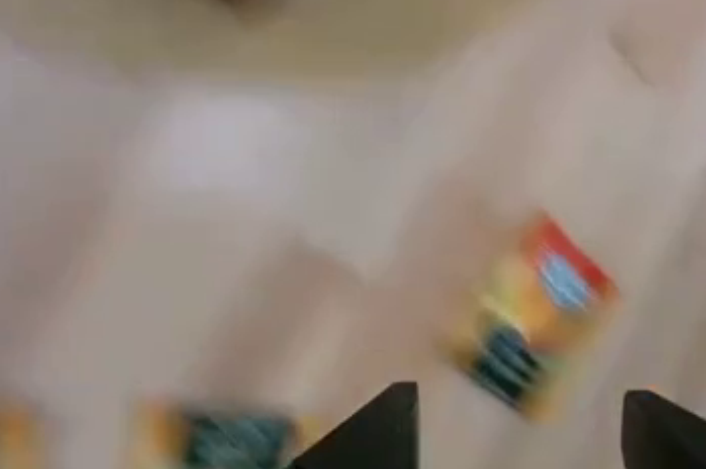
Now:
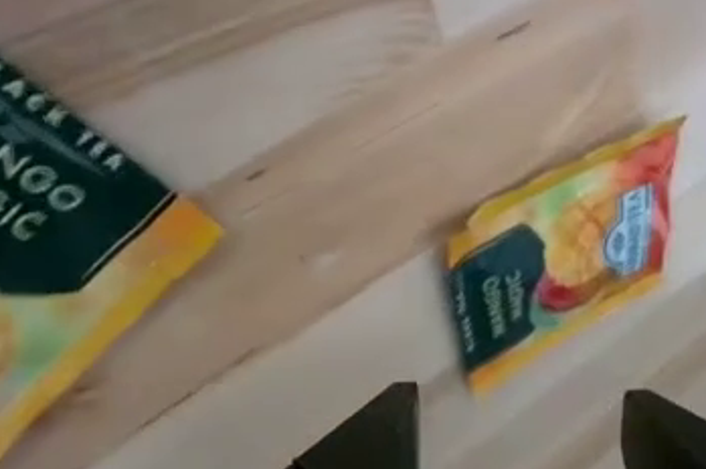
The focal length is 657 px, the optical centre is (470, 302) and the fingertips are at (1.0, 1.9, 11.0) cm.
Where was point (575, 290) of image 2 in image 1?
[556, 333]
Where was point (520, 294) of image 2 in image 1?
[518, 356]
